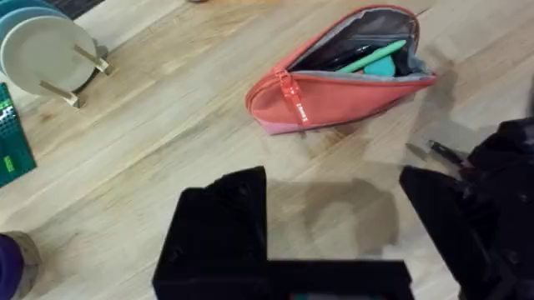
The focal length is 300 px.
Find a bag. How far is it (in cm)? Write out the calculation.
Pixel: (304, 97)
Edges: (256, 119), (418, 34)
Span in the image = √((418 − 256)² + (119 − 34)²) = 183 px
Physical span ≈ 22.8 cm
Depth = focal length × physical span ÷ span in the image = 300 × 22.8 ÷ 183 = 37.4 cm
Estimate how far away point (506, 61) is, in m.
0.410
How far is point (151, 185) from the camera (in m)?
0.438
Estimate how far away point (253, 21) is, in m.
0.464
